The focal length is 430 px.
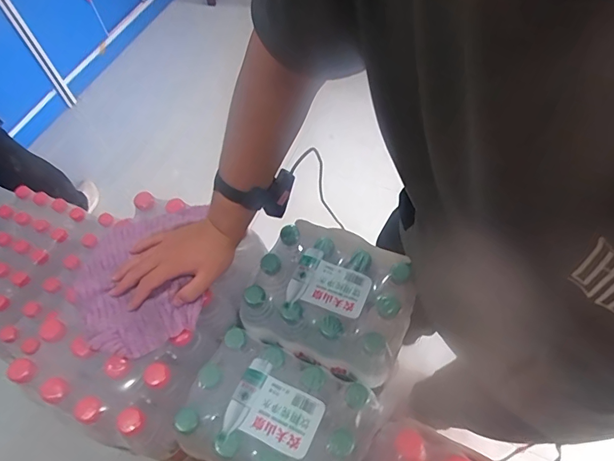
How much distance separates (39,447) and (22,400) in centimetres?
24.2

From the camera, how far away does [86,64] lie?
2260 millimetres

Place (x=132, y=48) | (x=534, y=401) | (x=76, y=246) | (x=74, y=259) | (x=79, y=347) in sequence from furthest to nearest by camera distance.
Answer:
(x=132, y=48), (x=76, y=246), (x=74, y=259), (x=79, y=347), (x=534, y=401)

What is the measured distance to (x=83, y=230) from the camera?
1.010 m

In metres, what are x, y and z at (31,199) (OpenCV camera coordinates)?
(-0.669, -0.076, 1.030)

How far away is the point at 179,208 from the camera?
27.32 inches

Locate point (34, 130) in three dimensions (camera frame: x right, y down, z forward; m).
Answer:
(-1.298, -0.476, 2.021)

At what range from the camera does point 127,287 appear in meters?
0.611

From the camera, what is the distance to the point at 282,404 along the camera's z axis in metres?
0.530

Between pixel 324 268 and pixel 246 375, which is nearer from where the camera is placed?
pixel 246 375

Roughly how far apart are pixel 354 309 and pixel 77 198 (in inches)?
61.18

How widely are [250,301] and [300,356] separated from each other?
0.121 meters

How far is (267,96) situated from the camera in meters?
0.522

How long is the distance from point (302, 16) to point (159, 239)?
403mm

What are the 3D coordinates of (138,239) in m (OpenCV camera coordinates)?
(-0.261, 0.015, 0.659)

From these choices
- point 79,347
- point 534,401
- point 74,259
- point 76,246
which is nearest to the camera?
point 534,401

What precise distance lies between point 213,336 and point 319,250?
0.728 ft

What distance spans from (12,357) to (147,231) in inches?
24.42

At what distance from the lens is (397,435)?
0.527 m

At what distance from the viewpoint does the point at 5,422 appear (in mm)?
1816

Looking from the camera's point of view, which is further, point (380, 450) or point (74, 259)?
point (74, 259)

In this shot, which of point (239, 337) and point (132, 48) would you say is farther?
point (132, 48)

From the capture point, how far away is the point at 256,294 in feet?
2.016
